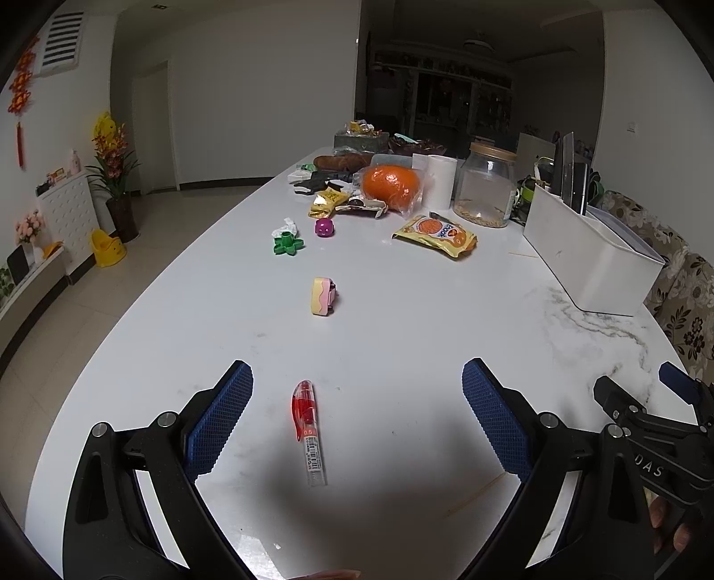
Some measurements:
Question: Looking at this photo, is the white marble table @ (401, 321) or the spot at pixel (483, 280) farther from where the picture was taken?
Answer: the spot at pixel (483, 280)

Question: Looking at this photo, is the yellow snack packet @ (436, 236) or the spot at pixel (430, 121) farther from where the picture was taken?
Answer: the spot at pixel (430, 121)

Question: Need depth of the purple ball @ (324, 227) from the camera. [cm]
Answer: ~37.2 centimetres

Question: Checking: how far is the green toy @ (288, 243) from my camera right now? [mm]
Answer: ~337 millimetres

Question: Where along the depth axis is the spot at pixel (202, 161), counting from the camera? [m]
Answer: ~2.789 metres

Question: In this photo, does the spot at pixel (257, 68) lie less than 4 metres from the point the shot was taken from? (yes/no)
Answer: yes

